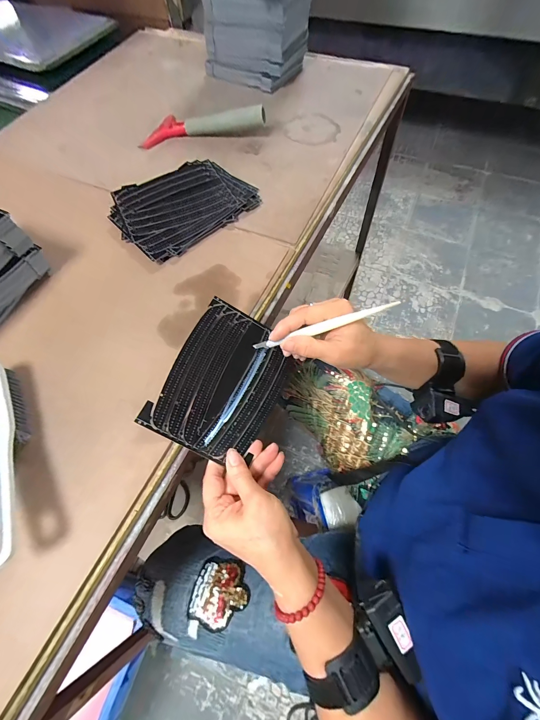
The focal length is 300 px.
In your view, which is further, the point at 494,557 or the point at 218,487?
the point at 218,487

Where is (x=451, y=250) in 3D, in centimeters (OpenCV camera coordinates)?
(80.1, -48.1, 130.3)

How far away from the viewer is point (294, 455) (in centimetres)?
100.9

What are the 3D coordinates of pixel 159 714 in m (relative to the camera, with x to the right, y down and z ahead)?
(-0.280, 0.897, 0.749)

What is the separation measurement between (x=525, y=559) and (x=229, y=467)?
220 mm

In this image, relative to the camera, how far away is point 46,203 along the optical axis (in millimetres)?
452

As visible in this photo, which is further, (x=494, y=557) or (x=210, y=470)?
(x=210, y=470)

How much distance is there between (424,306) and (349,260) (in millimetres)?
424

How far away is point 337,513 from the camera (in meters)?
0.53

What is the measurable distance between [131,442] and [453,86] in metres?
1.65

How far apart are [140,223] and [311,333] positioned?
29.7 centimetres

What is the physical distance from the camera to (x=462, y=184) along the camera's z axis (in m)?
1.39

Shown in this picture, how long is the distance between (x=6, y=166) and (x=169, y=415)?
0.54m

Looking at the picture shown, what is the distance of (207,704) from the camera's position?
0.77m

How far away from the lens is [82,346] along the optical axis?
0.34 meters

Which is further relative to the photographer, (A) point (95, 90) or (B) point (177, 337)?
(A) point (95, 90)

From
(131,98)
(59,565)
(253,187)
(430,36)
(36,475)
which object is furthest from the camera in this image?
(430,36)

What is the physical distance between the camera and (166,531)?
71.0 cm

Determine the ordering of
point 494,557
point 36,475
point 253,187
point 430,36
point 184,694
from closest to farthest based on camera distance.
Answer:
1. point 494,557
2. point 36,475
3. point 253,187
4. point 184,694
5. point 430,36

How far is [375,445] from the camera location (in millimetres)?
478

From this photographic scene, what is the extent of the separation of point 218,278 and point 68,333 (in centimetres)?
18.9

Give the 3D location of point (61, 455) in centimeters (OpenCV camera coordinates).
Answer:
(-20.1, 9.3, 28.6)

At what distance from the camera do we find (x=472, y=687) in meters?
0.17
